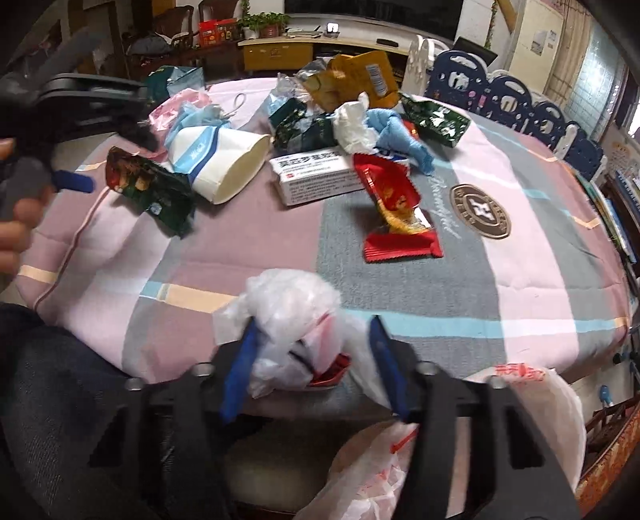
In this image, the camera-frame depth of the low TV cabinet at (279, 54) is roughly 1563 millimetres.
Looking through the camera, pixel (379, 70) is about 203 millimetres away.
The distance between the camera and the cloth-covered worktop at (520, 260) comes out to 187 millimetres.
